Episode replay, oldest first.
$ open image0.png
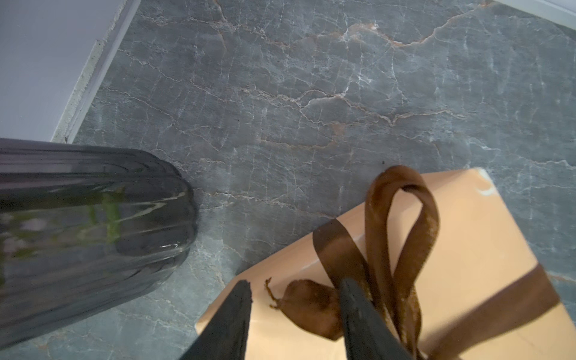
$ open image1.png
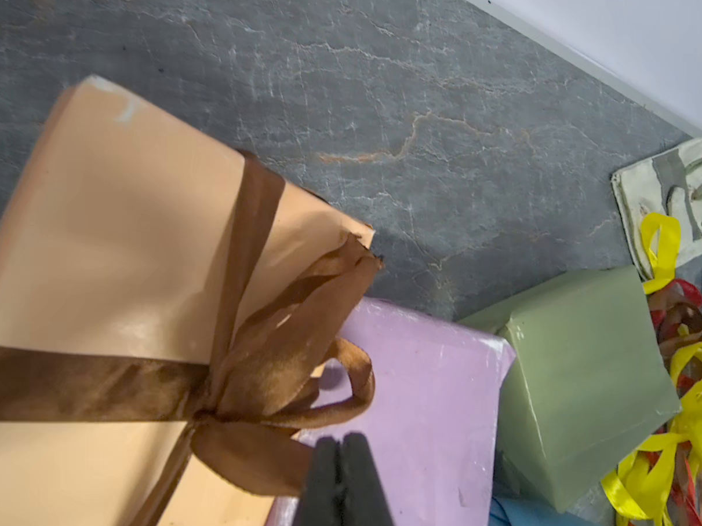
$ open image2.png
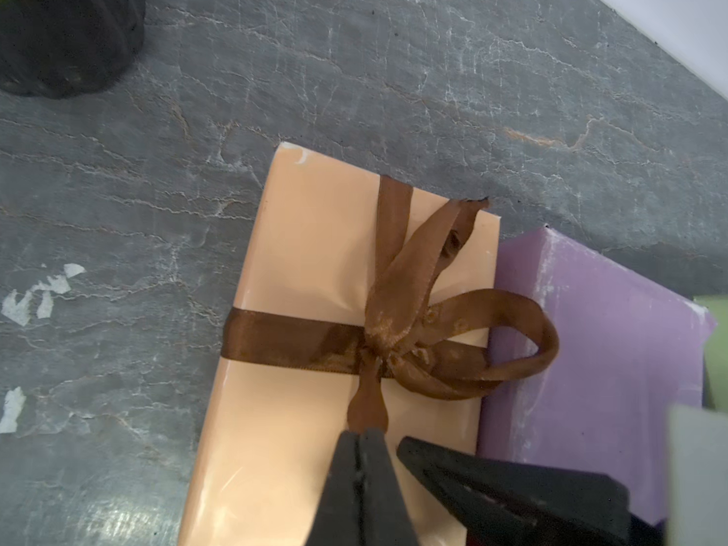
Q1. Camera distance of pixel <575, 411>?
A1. Around 170 mm.

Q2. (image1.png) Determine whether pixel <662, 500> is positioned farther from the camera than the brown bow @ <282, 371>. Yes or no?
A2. Yes.

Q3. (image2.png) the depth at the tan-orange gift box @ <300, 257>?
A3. Around 143 mm.

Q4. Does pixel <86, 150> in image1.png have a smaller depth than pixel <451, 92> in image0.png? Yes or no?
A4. Yes.

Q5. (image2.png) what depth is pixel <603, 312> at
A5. Around 185 mm.

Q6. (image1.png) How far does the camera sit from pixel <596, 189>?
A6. Around 459 mm.

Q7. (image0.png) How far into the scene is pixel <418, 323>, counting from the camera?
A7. Around 93 mm.

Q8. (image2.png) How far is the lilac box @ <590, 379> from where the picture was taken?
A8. Around 176 mm.

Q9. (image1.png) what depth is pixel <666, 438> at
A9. Around 442 mm.

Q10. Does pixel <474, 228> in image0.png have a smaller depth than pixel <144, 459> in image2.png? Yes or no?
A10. Yes.

